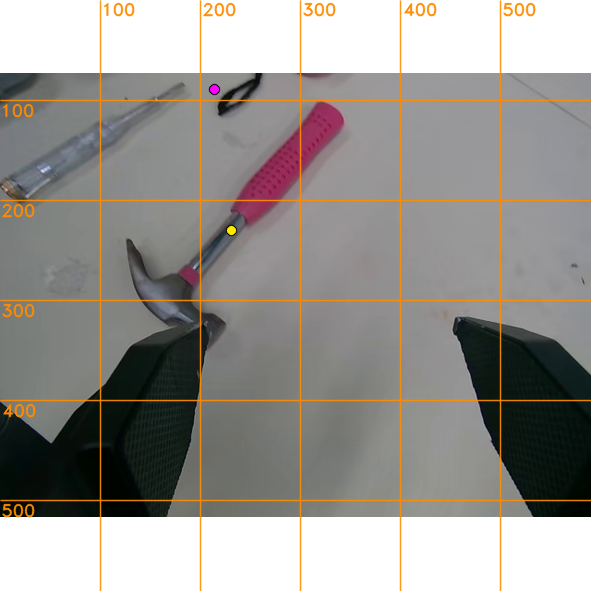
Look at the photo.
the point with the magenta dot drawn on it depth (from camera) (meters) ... 0.252
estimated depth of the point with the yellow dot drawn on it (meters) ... 0.218
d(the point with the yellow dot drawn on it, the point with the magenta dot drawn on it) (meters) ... 0.112
